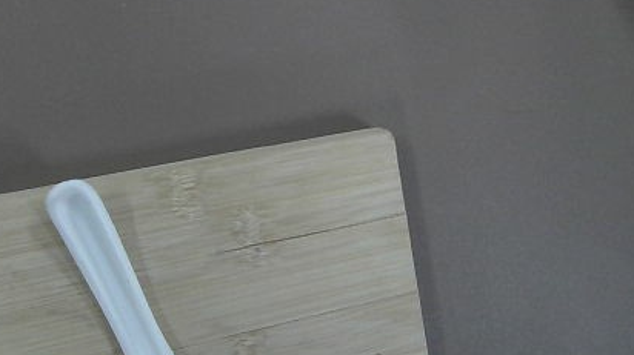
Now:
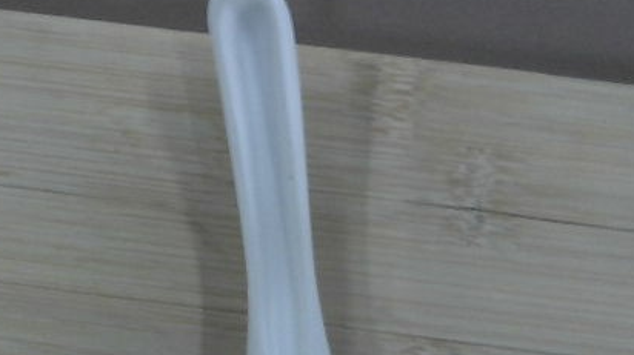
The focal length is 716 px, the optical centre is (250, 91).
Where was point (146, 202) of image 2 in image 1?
[43, 313]
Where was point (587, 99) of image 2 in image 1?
[300, 157]
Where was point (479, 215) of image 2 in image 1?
[256, 248]
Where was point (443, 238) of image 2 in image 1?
[239, 269]
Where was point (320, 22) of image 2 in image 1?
[124, 150]
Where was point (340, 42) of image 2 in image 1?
[141, 159]
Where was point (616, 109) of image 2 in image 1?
[318, 158]
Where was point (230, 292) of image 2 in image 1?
[116, 351]
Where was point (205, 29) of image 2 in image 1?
[45, 179]
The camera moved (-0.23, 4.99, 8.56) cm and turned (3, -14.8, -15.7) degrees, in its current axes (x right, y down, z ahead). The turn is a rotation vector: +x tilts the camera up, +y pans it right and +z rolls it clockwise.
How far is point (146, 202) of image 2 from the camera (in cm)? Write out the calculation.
Match in image 1: (43, 313)
Lens distortion: small
Without the rotation = (43, 313) rotated by (-3, 14.8, 15.7) degrees = (175, 305)
Parallax in y = 305 − 202 = 103 px
Pixels from centre = 305 − 91 = 214 px
Depth = (focal length × move down − pixels from centre × move ahead) ÷ parallax = (716 × 4.99 − 214 × 8.56) ÷ 103 = (3572.84 − 1831.84) ÷ 103 = 1741 ÷ 103 = 16.9 cm
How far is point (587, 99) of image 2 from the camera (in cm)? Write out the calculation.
Match in image 1: (300, 157)
Lens distortion: small
Without the rotation = (300, 157) rotated by (-3, 14.8, 15.7) degrees = (465, 237)
Parallax in y = 237 − 99 = 138 px
Pixels from centre = 237 − 91 = 146 px
Depth = (focal length × move down − pixels from centre × move ahead) ÷ parallax = (716 × 4.99 − 146 × 8.56) ÷ 138 = (3572.84 − 1249.76) ÷ 138 = 2323.08 ÷ 138 = 16.8 cm
